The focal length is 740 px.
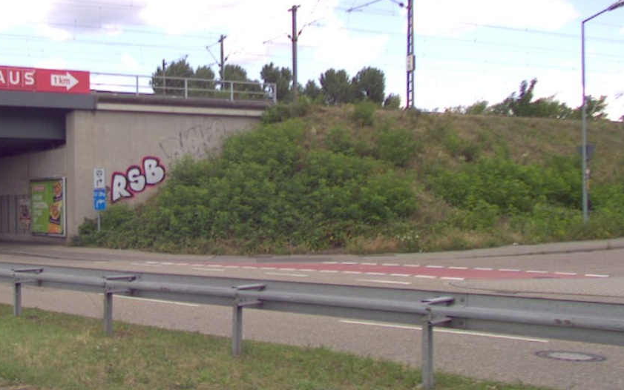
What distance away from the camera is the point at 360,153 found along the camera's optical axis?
1354 inches

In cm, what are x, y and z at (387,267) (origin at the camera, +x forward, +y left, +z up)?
(2441, -227, -222)

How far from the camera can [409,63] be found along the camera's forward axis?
140ft

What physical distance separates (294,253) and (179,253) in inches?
177

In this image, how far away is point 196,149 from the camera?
3587 cm

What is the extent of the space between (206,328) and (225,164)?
22408 mm

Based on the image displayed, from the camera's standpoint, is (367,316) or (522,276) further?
(522,276)

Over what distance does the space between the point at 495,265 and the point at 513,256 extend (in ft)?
8.56

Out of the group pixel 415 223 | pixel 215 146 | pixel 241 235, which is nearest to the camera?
pixel 241 235

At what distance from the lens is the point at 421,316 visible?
6923 mm

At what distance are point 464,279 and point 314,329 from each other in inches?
400

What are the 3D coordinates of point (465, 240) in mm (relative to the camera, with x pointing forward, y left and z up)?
(28661, -5351, -1617)

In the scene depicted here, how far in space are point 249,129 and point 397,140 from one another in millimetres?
6726

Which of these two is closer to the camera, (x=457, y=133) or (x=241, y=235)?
(x=241, y=235)

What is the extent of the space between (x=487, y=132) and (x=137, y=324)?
3674 centimetres

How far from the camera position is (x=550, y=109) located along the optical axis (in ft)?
215

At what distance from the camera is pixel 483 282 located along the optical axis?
1988 centimetres

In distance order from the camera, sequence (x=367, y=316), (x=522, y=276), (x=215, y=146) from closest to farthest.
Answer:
(x=367, y=316) → (x=522, y=276) → (x=215, y=146)

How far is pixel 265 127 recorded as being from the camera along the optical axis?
37.5 meters

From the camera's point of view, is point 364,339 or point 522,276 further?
point 522,276

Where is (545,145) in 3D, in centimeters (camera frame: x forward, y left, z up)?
(4627, -1288, 271)

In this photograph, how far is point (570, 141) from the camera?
48238 mm

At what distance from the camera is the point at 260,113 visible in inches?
1481
